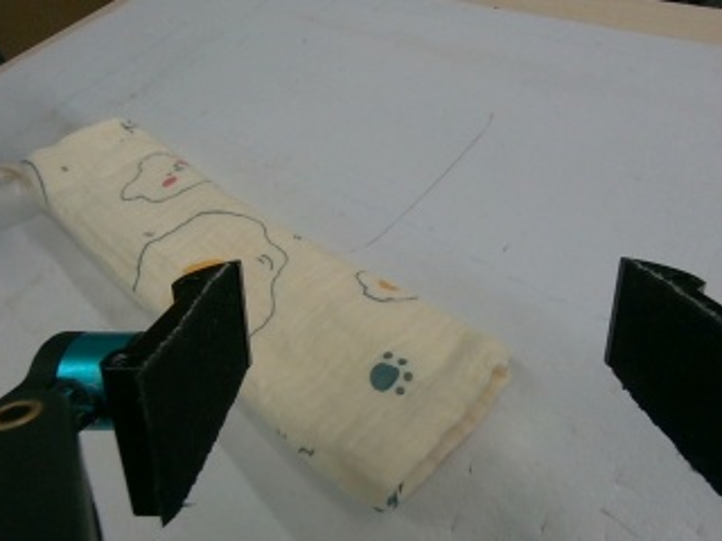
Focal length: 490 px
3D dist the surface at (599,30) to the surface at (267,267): 26.8cm
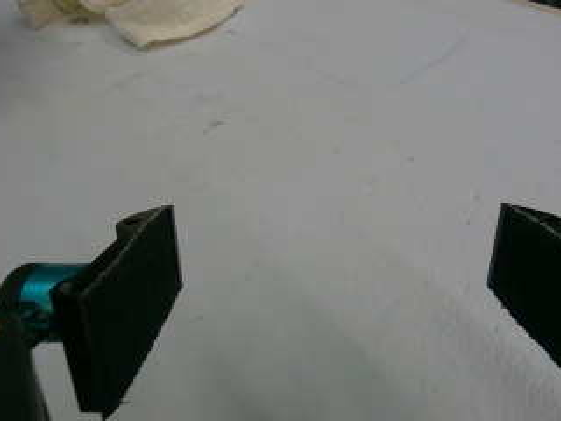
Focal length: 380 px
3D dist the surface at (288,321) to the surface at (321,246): 4.1cm
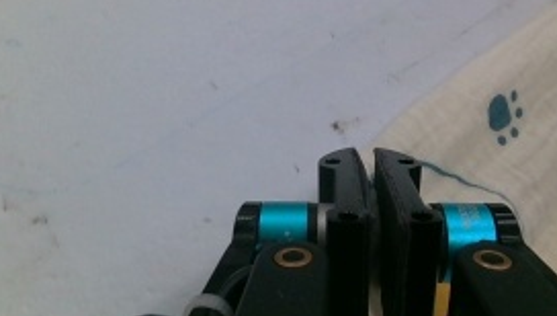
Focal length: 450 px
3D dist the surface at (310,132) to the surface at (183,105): 5.5cm
